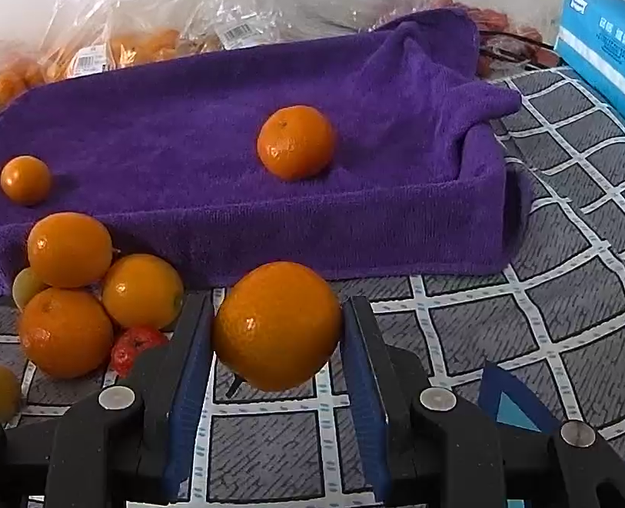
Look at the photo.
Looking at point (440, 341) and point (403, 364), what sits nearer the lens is point (403, 364).
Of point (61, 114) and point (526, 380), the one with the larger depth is point (61, 114).
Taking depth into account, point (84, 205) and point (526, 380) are 24.7 cm apart.
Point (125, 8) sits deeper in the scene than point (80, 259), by 20.6 cm.
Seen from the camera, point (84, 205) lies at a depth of 25.8 cm.
